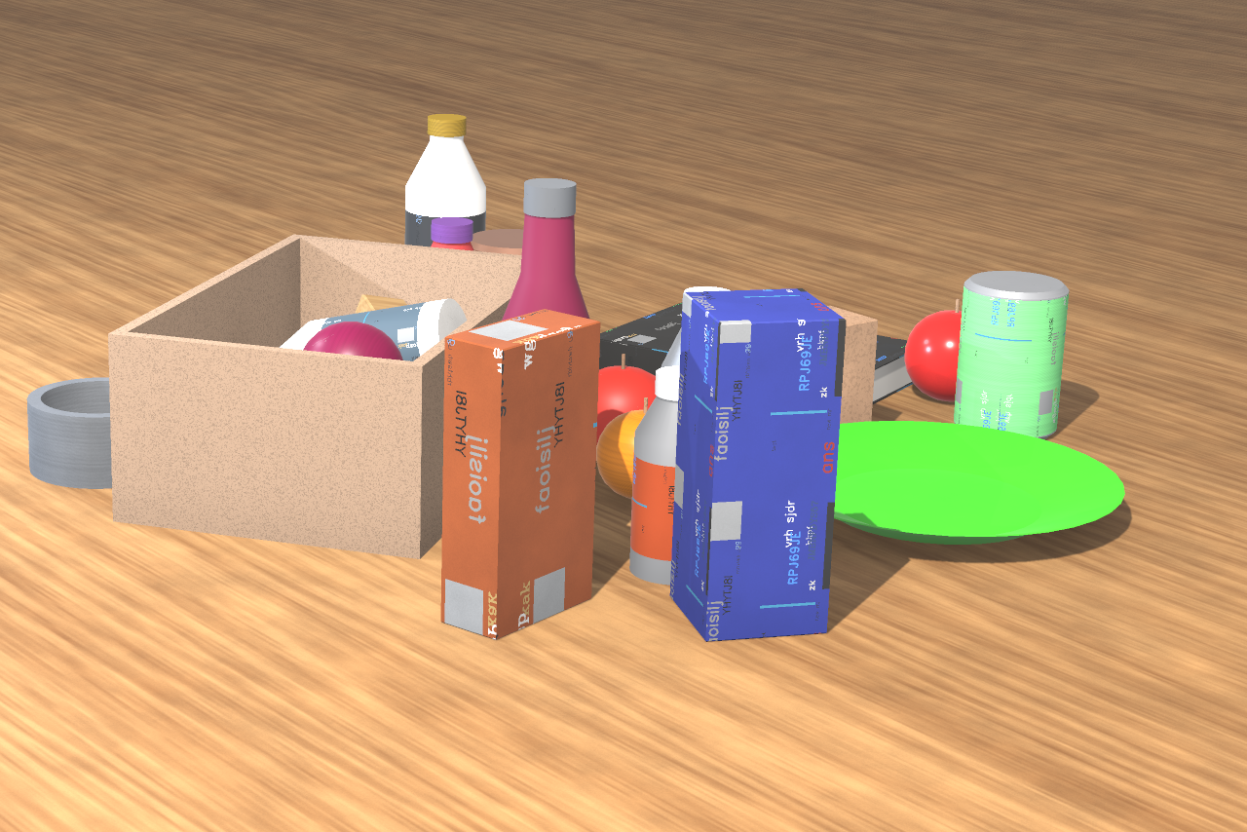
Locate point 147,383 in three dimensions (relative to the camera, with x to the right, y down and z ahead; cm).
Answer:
(-28.8, -2.0, 148.4)

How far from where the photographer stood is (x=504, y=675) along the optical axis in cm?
130.3

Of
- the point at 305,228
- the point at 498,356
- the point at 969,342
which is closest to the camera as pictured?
the point at 498,356

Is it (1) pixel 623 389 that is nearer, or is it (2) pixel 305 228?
(1) pixel 623 389

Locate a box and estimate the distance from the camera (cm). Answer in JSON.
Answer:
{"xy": [756, 462], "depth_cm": 133.5}

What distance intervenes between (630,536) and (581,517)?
7.6 cm

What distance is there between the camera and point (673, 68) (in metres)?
3.379

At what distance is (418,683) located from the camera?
4.229 ft

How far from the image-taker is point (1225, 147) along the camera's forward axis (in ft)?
9.615

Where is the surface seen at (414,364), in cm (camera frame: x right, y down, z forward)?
(-12.3, -3.0, 143.9)

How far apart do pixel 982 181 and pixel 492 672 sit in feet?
4.902

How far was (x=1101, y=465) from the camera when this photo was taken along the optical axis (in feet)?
5.326

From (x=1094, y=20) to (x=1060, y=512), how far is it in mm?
2620

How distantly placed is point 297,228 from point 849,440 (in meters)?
0.823

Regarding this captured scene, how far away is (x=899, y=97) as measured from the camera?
320.4cm

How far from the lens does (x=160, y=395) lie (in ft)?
4.867

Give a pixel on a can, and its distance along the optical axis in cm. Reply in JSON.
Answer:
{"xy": [1011, 352], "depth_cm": 171.8}

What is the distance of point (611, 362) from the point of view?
6.129 ft
